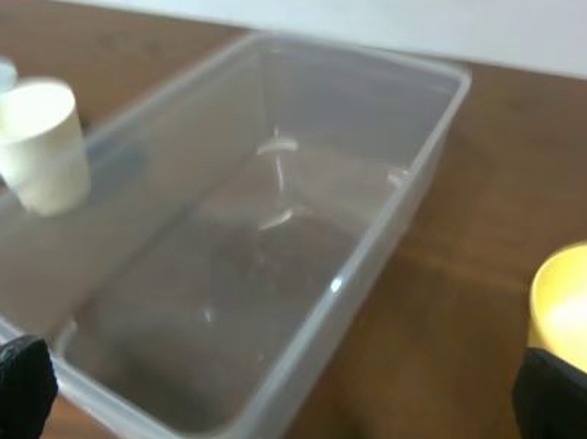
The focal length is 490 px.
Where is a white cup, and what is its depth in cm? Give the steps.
Location: (40, 134)
Edge pixels: (1, 174), (77, 122)
Size in pixels = √((77 − 1)² + (174 − 122)²) = 92 px
Real size ≈ 6.6 cm
Distance = focal length × real size / size in pixels = 490 × 6.6 / 92 = 35.2 cm
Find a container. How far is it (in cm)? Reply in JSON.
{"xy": [186, 284], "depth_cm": 34.3}
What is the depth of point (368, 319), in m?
0.317
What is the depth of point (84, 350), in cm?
30.7
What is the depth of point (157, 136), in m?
0.354
